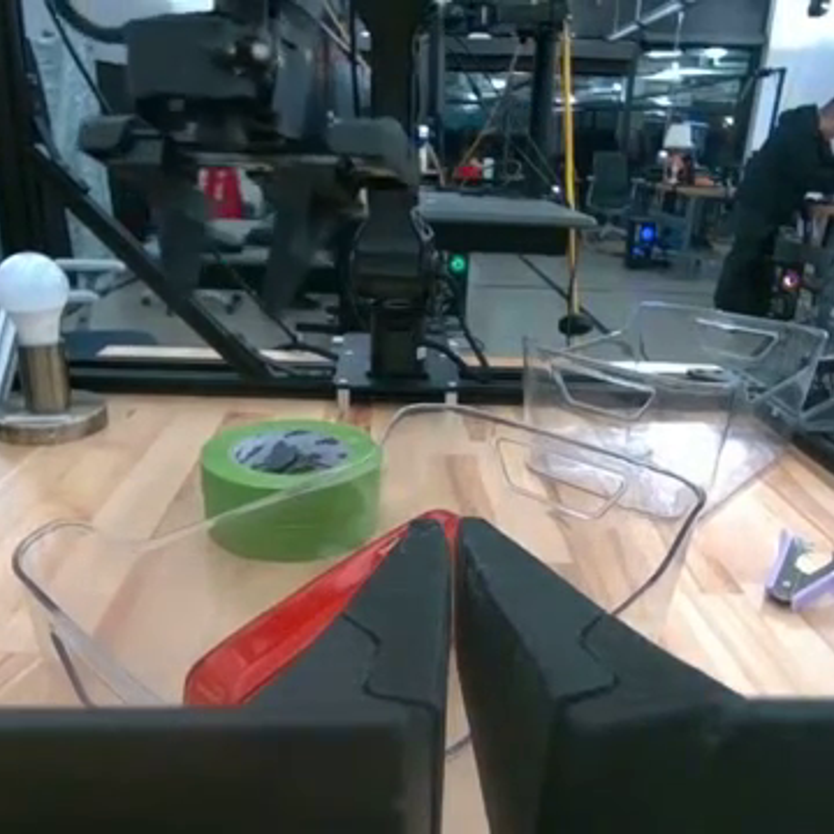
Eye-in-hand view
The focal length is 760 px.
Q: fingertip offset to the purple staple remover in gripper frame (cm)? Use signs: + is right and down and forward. 24.5, 18.5, 28.8
